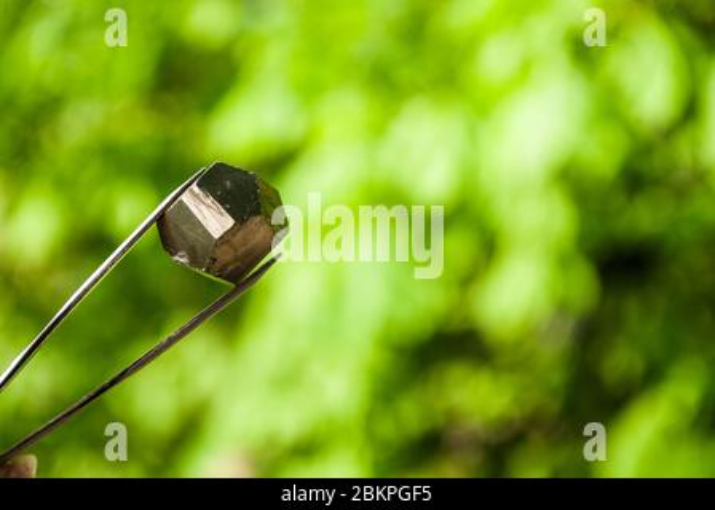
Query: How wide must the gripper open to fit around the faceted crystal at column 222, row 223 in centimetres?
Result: about 1.5 cm
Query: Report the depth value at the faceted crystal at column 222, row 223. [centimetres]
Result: about 21.3 cm
